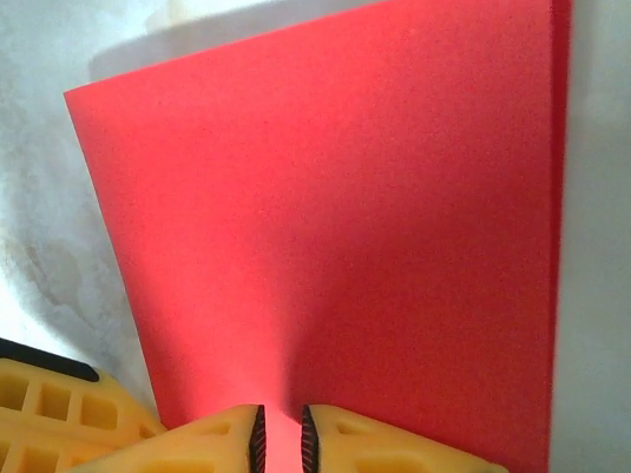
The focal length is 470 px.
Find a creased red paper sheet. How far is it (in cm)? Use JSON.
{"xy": [326, 188], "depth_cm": 7.2}
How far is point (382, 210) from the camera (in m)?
0.067
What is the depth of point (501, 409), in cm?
6.5
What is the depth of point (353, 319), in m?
0.076
